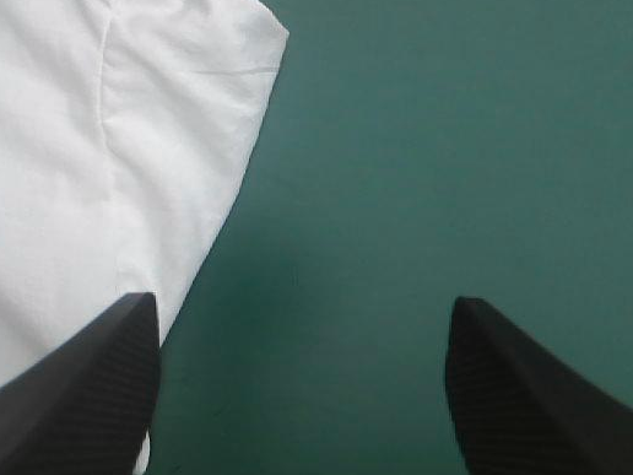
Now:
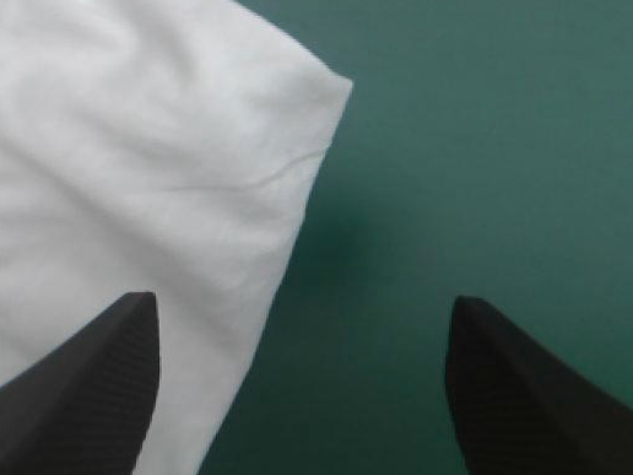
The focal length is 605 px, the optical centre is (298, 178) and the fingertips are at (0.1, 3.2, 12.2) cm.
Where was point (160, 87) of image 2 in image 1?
[194, 18]
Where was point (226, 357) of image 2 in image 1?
[225, 177]
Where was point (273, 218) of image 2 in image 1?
[249, 97]
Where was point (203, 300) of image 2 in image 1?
[213, 139]
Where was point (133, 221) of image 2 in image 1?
[181, 86]
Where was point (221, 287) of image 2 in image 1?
[223, 130]
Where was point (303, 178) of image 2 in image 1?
[265, 82]
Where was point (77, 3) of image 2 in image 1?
out of view
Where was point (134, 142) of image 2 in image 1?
[182, 44]
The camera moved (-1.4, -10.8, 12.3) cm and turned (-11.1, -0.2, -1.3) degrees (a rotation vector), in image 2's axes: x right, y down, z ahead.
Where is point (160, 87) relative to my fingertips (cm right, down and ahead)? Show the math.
Same point in image 1: (194, 18)
Lens distortion: small
With the camera's turn undone = (194, 18) rotated by (11.1, 0.2, 1.3) degrees = (194, -118)
Parallax in y = -118 - 87 = -205 px
Pixels from centre = -118 - 178 = -296 px
Depth = (focal length * move down - pixels from centre * move ahead) / parallax = (605 * (-10.8) - (-296) * 12.3) / (-205) = (-6534 - (-3640.8)) / (-205) = -2893.2 / (-205) = 14.1 cm
Right of the camera = (x - centre x) * depth / focal length = (160 - 298) * 14.1 / 605 = -3.2 cm
Down from the camera = (y - centre y) * depth / focal length = (87 - 178) * 14.1 / 605 = -2.1 cm
From the fingertips = (right, down, depth) - fingertips = (-3.2, -2.1, 14.1) - (0.1, 3.2, 12.2) = (-3.3, -5.3, 1.9) cm
Between the fingers? no
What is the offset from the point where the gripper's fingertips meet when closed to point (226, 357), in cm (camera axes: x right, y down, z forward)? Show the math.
Same point in image 1: (225, 177)
Lens distortion: small
With the camera's turn undone = (225, 177) rotated by (11.1, 0.2, 1.3) degrees = (227, 57)
Parallax in y = 57 - 357 = -300 px
Pixels from centre = 57 - 178 = -121 px
Depth = (focal length * move down - pixels from centre * move ahead) / parallax = (605 * (-10.8) - (-121) * 12.3) / (-300) = (-6534 - (-1488.3)) / (-300) = -5045.7 / (-300) = 16.8 cm
Right of the camera = (x - centre x) * depth / focal length = (226 - 298) * 16.8 / 605 = -2.0 cm
Down from the camera = (y - centre y) * depth / focal length = (357 - 178) * 16.8 / 605 = 5.0 cm
From the fingertips = (right, down, depth) - fingertips = (-2.0, 5.0, 16.8) - (0.1, 3.2, 12.2) = (-2.1, 1.8, 4.6) cm
Between the fingers? no
